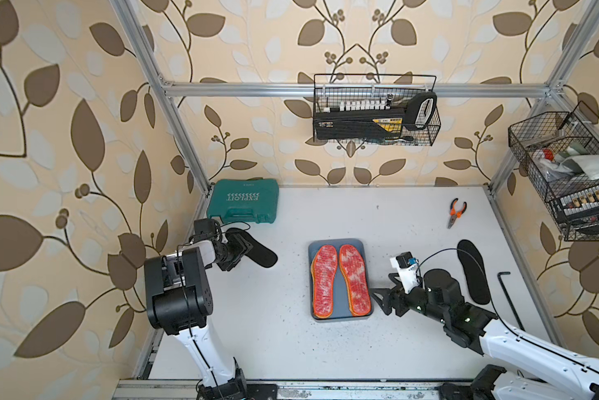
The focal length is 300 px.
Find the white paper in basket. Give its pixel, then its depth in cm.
(594, 166), 65.3 cm
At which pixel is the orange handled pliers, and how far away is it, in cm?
(454, 214), 113.1 cm
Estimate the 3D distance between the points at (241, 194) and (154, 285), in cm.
65.4
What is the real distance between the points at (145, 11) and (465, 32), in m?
0.858
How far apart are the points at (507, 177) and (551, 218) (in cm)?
51.5
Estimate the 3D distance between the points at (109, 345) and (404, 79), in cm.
108.1
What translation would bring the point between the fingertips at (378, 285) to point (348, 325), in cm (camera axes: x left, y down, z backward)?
7.5, 13.3, -7.1
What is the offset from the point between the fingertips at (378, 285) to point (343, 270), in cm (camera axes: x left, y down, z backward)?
8.6, -1.4, -15.6
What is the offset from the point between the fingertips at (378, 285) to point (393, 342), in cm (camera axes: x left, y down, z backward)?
-4.9, 16.9, -4.1
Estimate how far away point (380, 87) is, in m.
0.917
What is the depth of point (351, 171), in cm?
121.3
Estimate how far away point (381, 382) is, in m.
0.795
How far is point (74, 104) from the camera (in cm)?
65.2
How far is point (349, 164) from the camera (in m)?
1.186
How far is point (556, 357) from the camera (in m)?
0.485
